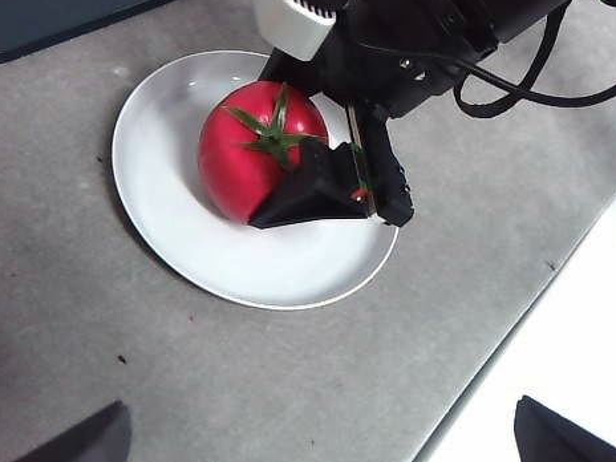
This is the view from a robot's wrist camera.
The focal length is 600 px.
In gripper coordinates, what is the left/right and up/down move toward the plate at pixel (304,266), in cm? Left: 1.4 cm / down: 5.9 cm.
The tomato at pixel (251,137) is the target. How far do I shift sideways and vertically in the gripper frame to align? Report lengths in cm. Left: 4.2 cm / up: 2.3 cm.
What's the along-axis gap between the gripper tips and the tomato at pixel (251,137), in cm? 23.5 cm.
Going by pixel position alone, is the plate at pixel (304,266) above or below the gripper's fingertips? Above.
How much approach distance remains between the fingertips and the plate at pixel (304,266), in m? 0.251 m.
